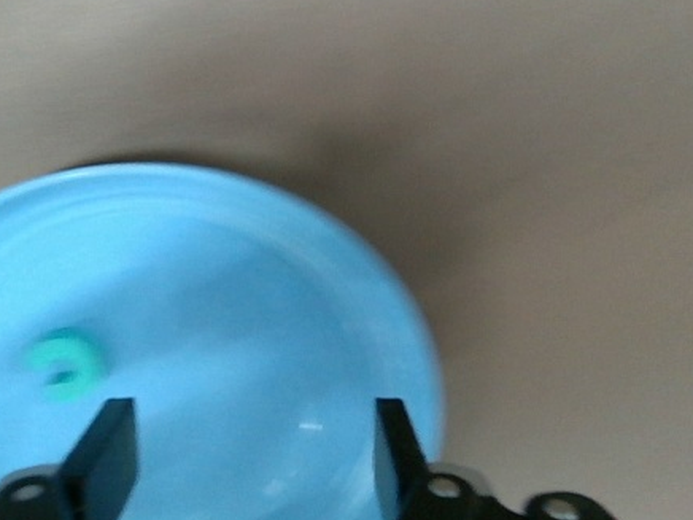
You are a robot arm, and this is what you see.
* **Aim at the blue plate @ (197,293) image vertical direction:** up
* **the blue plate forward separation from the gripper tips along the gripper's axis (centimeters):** 5.0
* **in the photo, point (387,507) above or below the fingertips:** below
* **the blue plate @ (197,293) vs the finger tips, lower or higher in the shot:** higher
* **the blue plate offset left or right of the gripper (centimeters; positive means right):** -2.2
